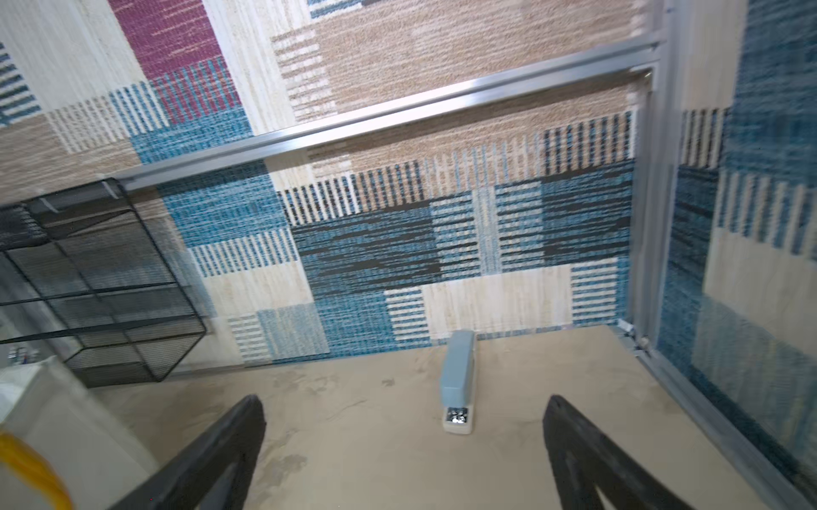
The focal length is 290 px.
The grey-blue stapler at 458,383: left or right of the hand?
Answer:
right
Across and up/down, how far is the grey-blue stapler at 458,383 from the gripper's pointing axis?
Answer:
right: 66 mm, down: 210 mm
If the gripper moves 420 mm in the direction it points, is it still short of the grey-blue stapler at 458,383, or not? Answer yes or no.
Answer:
no
